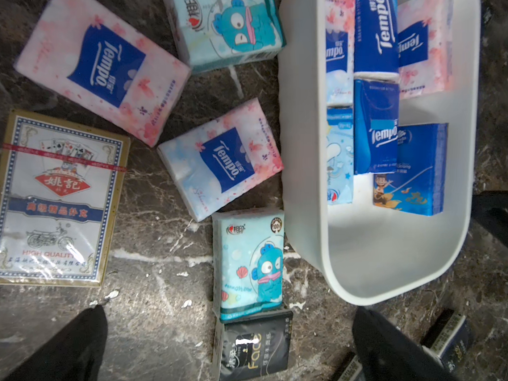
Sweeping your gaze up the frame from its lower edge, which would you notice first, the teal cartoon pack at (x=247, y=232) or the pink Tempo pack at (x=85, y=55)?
the teal cartoon pack

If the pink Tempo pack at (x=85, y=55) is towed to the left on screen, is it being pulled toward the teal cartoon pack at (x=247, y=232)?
no

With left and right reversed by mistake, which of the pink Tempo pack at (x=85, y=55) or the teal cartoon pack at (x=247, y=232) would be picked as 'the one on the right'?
the pink Tempo pack

